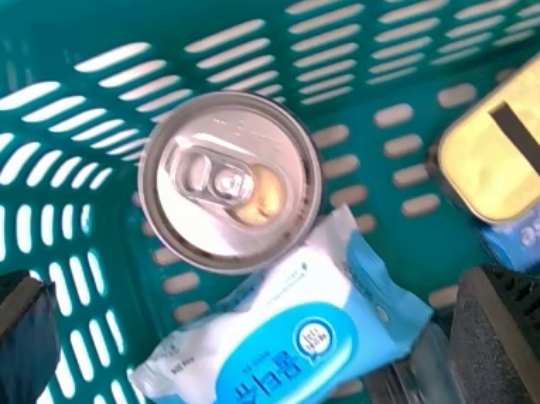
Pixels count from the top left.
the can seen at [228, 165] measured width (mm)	55
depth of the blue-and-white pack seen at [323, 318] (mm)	269
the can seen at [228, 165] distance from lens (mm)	164
